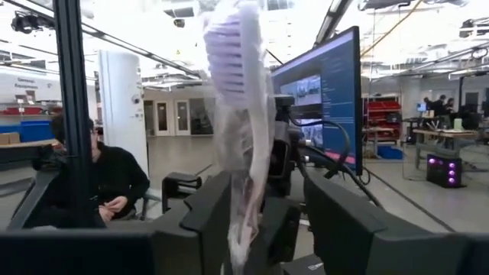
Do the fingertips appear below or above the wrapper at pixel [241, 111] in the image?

Below

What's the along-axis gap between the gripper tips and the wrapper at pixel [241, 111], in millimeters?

12

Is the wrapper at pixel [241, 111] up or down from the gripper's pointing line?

up

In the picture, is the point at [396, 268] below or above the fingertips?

Below

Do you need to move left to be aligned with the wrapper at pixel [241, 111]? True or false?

True

